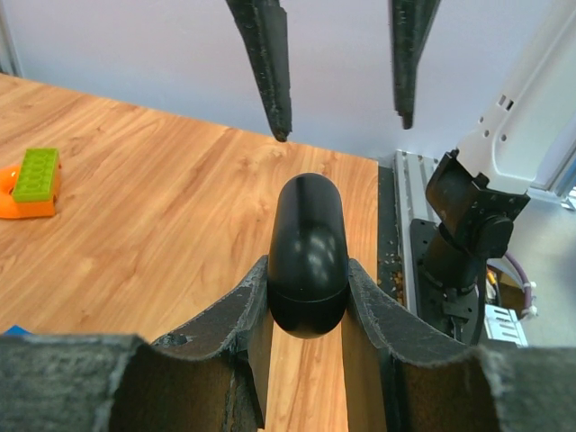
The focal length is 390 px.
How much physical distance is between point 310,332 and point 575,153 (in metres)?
0.71

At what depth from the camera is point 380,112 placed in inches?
26.22

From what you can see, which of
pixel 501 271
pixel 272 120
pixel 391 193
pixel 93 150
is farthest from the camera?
pixel 391 193

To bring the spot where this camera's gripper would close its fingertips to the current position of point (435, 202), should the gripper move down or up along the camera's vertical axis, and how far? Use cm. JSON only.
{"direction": "up", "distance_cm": 3.2}

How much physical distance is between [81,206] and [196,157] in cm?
17.3

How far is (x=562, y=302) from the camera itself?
0.45 metres

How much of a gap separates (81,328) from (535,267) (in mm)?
528

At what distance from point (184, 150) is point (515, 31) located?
1.718 ft

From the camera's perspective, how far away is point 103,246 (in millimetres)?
418

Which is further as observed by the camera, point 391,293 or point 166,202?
point 166,202

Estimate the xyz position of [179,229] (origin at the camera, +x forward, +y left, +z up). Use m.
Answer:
(0.456, 0.123, -0.015)

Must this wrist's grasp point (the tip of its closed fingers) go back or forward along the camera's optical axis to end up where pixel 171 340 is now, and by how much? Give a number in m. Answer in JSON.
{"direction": "back", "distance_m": 0.075}

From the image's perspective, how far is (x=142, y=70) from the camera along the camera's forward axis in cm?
69.8

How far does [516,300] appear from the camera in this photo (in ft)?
1.44

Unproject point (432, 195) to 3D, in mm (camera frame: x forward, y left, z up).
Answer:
(393, -149, 21)

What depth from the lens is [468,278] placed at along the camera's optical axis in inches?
16.22

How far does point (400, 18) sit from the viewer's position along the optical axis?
126mm

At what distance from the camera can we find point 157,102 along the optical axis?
0.73 m

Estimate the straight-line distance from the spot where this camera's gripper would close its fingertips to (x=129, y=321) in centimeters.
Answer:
26.2

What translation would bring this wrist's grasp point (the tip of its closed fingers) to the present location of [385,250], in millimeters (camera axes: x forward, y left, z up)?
(349, -119, -26)

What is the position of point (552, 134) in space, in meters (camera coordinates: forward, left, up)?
(0.308, -0.220, 0.068)

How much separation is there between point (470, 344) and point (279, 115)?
33.3 cm

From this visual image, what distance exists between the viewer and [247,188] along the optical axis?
53.9 cm

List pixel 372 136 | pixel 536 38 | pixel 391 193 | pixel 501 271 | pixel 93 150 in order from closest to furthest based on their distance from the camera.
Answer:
pixel 536 38 → pixel 501 271 → pixel 93 150 → pixel 391 193 → pixel 372 136

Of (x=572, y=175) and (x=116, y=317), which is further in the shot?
(x=572, y=175)

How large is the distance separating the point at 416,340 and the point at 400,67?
97 millimetres
